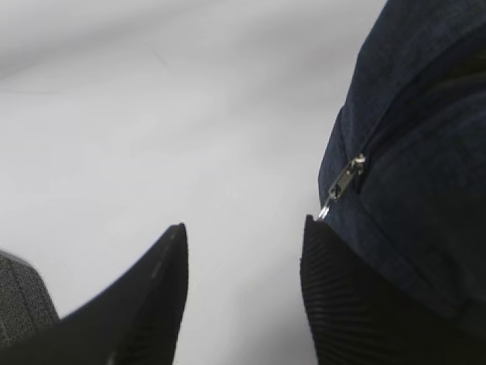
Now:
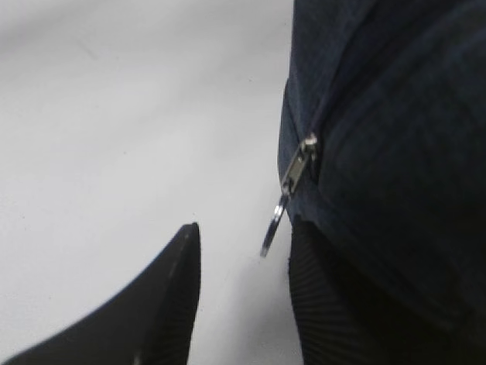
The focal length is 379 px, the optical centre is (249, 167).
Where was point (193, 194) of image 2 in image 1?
[240, 192]
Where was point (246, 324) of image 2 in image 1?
[277, 306]
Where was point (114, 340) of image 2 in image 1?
on the gripper
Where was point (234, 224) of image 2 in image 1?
[273, 222]
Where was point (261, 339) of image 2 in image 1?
[288, 321]
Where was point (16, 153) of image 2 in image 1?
[93, 139]
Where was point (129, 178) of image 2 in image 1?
[187, 171]
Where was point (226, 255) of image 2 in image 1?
[264, 247]
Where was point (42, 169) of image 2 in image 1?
[115, 155]
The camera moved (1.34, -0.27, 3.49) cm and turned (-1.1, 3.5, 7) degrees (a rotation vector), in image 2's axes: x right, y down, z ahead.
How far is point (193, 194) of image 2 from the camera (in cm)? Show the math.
In image 1: (240, 192)
Lens distortion: small
Corrected for the turn = (240, 192) rotated by (1.1, -3.5, -7) degrees = (220, 187)
Disparity in x = 220 - 193 = 27 px
Pixels from centre = 220 - 249 = -29 px
Depth = (focal length * move right - pixels from centre * move ahead) / disparity = (379 * 1.34 - (-29) * 3.49) / 27 = (507.86 - (-101.21)) / 27 = 609.07 / 27 = 22.6 cm
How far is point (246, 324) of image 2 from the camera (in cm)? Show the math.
In image 1: (277, 306)
Lens distortion: small
Corrected for the turn = (277, 306) rotated by (1.1, -3.5, -7) degrees = (270, 294)
Disparity in y = 294 - 324 = -30 px
Pixels from centre = 294 - 167 = 127 px
Depth = (focal length * move down - pixels from centre * move ahead) / disparity = (379 * (-0.27) - 127 * 3.49) / (-30) = (-102.33 - 443.23) / (-30) = -545.56 / (-30) = 18.2 cm
